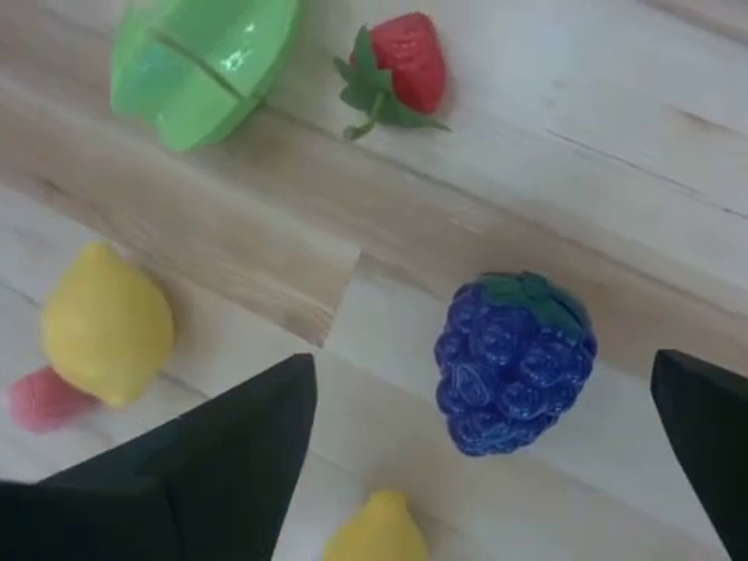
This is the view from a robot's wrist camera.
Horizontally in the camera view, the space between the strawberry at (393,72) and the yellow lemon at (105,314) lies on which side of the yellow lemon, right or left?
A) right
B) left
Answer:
A
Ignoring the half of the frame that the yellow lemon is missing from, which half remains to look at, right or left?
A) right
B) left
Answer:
B
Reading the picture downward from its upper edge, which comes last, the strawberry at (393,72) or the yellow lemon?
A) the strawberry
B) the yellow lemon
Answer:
B
